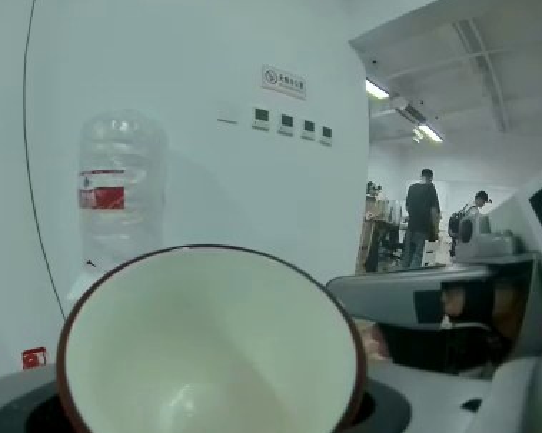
From where this photo was taken, how far away is the point at (96, 113)? No need to be exact.
Answer: About 56 cm
Compute the depth of the point at (395, 242) in camera coordinates. No need to be exact.
Answer: About 497 cm
the point at (145, 282) or the point at (183, 233) nearer to camera
Answer: The point at (145, 282)
The point at (309, 80) or the point at (225, 190), which one's closer?
Answer: The point at (225, 190)
Say the depth of the point at (66, 235). No need to be exact.
Answer: About 53 cm
Please compute the straight-line distance between the point at (66, 235) and the point at (145, 282). No need to be exact.
Answer: About 79 cm
